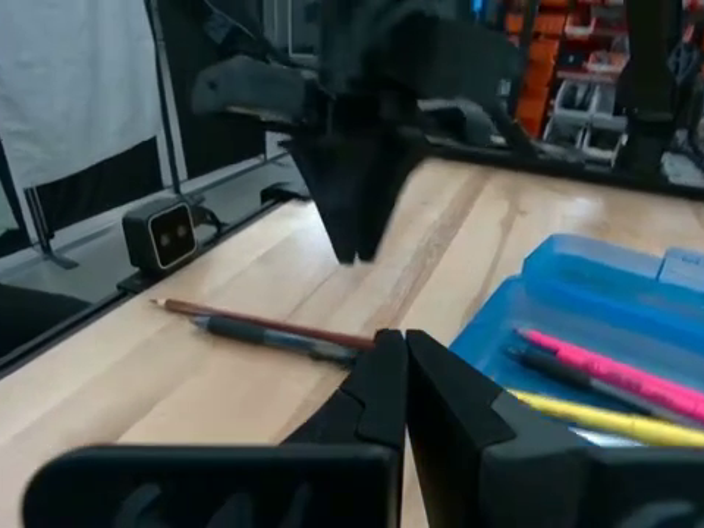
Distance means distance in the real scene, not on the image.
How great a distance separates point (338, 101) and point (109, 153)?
236.3 cm

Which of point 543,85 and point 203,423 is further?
point 543,85

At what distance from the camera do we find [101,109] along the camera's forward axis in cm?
217.3

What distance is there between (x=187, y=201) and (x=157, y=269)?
0.06 metres

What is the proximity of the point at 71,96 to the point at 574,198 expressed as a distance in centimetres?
215.4

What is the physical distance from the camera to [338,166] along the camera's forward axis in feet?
0.86

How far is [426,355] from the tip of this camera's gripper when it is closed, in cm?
2.1

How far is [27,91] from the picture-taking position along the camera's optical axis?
1846mm

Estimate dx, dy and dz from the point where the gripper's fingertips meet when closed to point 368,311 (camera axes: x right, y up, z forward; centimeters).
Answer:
(0.1, -1.6, 23.7)

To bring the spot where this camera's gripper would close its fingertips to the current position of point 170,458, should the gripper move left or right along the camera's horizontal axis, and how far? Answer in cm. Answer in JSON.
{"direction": "left", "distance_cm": 2.4}

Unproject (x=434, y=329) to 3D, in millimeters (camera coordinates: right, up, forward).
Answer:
(58, -45, 332)

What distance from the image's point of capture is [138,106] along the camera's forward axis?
93.13 inches

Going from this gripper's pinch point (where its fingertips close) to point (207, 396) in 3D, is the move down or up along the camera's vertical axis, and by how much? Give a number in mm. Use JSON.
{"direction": "down", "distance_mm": 56}

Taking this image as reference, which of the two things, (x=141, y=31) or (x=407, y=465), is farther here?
(x=141, y=31)

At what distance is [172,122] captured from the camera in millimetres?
2595

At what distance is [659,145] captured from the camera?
586 millimetres

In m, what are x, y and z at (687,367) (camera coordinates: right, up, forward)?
(0.198, -0.061, 0.279)

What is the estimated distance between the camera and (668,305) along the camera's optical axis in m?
0.37

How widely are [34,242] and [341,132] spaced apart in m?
2.24

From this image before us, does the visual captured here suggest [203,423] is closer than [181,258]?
Yes

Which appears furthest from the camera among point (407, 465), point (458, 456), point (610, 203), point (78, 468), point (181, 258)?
point (610, 203)

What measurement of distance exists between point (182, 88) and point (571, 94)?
1.96 metres

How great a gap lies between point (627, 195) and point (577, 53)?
196.2 cm

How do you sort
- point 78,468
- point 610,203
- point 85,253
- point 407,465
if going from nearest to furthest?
point 78,468 → point 407,465 → point 610,203 → point 85,253

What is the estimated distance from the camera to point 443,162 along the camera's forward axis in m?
0.68

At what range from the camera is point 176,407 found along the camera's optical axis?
26.0 centimetres

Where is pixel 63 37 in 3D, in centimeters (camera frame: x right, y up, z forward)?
(-117.4, 92.3, 194.2)
